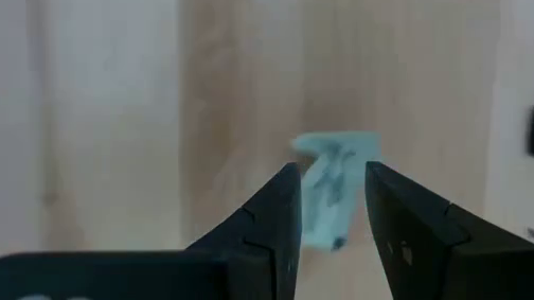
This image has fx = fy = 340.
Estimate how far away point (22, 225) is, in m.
0.115
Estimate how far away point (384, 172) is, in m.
0.097
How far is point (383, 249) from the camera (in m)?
0.091
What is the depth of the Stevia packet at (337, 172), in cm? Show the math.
Actual size ≈ 4.7 cm
Endpoints: (334, 131), (344, 244)
Size in the image = √((344 - 334)² + (244 - 131)²) = 113 px
Depth = focal length · actual size / size in the image = 340 · 4.7 / 113 = 14.1 cm
